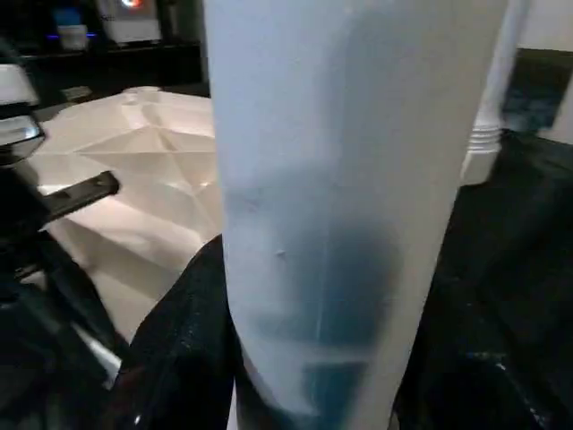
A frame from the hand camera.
- I want to know how far the leg at (x=349, y=206) is from the camera.
a. 51 mm
b. 29 mm
- a
- Please report the distance between the lens and the spot at pixel (x=238, y=316).
a. 270 mm
b. 136 mm
c. 68 mm
d. 34 mm
- c
- the spot at pixel (x=192, y=305) or the spot at pixel (x=293, y=43) nearer to camera
a. the spot at pixel (x=293, y=43)
b. the spot at pixel (x=192, y=305)
- a
- Estimate the true distance between the spot at pixel (x=238, y=316) and the leg at (x=349, y=206).
a. 10 mm
b. 32 mm
c. 60 mm
d. 18 mm
- b
- From the camera, how far is the spot at pixel (x=243, y=202)?
a. 106 mm
b. 57 mm
c. 31 mm
d. 197 mm
- b
- At what distance from the camera does the spot at pixel (x=294, y=334) appear?
a. 129 mm
b. 62 mm
- b
